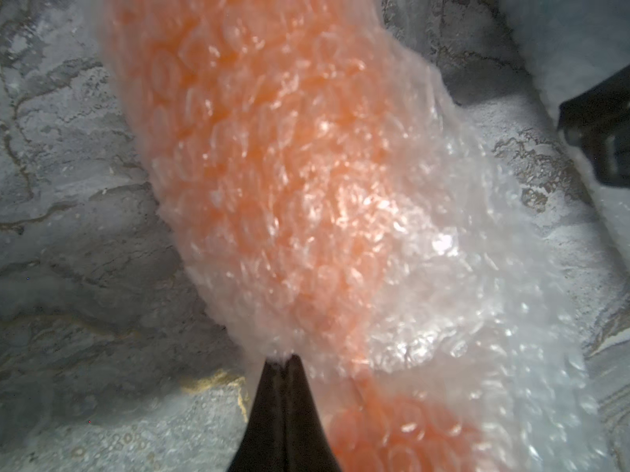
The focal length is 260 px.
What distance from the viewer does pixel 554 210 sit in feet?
0.61

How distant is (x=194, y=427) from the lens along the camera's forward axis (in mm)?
127

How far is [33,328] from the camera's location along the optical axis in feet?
0.35

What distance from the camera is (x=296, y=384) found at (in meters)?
0.08

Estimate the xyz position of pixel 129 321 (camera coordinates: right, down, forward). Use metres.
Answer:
(-0.088, 0.038, 0.118)

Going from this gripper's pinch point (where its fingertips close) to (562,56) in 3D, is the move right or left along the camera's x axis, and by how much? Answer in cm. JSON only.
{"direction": "right", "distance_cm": 14.1}

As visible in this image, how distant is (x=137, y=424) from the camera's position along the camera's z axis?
4.71 inches

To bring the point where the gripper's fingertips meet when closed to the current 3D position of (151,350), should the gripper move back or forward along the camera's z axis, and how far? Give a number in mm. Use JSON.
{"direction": "forward", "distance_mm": 24}

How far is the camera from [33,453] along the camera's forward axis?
10.8 centimetres

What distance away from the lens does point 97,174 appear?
113mm

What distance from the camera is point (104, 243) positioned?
0.375ft

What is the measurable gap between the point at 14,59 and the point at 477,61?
0.807 feet

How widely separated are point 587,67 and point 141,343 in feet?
0.84

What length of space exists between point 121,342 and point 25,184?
80 millimetres

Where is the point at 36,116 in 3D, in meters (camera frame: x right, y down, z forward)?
(-0.128, -0.051, 0.106)

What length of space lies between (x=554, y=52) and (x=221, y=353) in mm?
231

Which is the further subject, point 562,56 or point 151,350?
point 562,56

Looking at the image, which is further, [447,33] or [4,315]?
[447,33]

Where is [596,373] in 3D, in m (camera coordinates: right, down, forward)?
(0.174, 0.080, 0.190)

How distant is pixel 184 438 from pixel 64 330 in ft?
0.24

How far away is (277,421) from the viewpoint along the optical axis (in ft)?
0.22

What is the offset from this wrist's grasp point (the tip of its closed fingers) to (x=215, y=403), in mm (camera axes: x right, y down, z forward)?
(-39, 31, 33)

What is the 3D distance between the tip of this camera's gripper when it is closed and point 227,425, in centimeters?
6.4

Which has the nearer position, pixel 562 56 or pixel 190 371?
pixel 190 371

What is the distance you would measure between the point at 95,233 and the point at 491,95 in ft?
0.76
